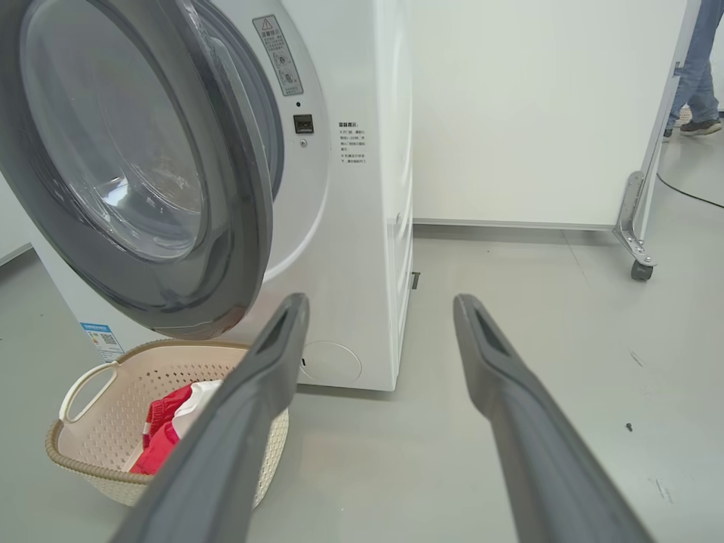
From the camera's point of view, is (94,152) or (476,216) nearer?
(94,152)

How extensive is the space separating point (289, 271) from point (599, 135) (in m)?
0.83

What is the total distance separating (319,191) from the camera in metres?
0.46

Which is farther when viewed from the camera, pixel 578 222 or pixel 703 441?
pixel 578 222

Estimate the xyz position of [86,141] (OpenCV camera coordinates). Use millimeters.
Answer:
(-378, -179, 503)

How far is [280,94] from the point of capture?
0.41 meters

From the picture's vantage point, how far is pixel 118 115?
47.9 cm

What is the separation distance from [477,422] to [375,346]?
211mm

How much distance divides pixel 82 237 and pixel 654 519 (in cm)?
84.7

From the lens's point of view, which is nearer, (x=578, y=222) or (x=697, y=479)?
(x=697, y=479)

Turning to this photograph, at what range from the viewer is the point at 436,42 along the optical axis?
2.769ft

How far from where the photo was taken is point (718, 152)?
172.1cm

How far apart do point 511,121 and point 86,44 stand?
84.8cm

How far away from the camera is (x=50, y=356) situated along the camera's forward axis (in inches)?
31.96

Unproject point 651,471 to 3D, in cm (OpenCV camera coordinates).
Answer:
(41.3, 28.6, 51.5)

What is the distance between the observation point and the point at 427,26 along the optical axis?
0.83 m

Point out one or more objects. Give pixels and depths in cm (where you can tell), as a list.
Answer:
- clothes (167, 437)
- basket (111, 391): 54.9 cm
- wheeled white partition (638, 267): 89.3 cm
- door (224, 250): 35.2 cm

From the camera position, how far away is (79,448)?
0.48m
